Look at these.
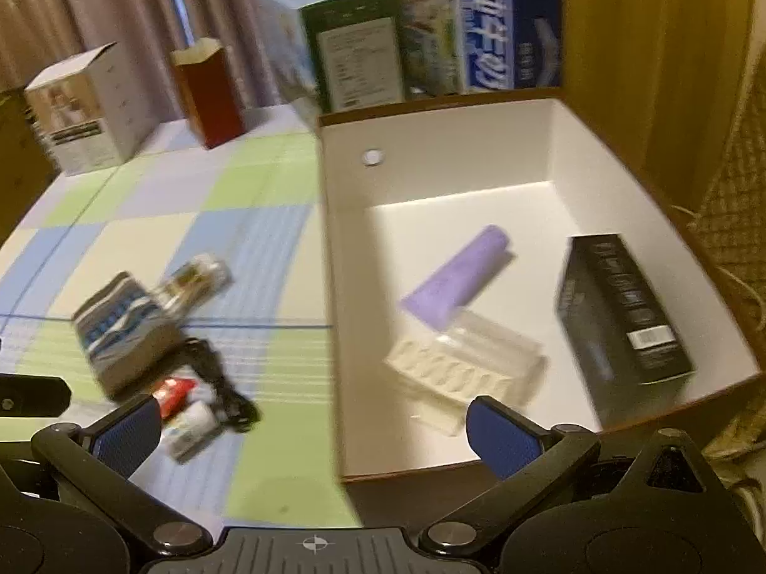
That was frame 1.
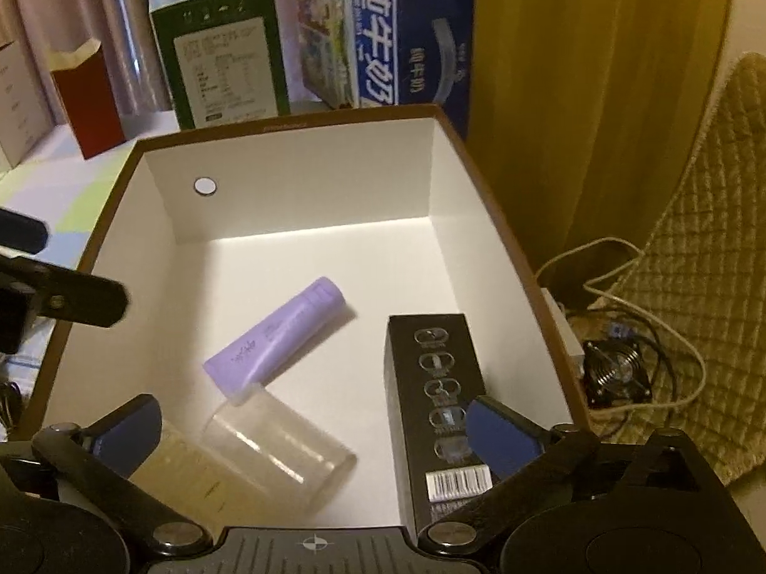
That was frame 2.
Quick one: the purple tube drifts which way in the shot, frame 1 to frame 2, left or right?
left
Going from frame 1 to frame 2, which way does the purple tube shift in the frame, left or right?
left
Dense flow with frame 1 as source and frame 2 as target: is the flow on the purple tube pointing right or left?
left
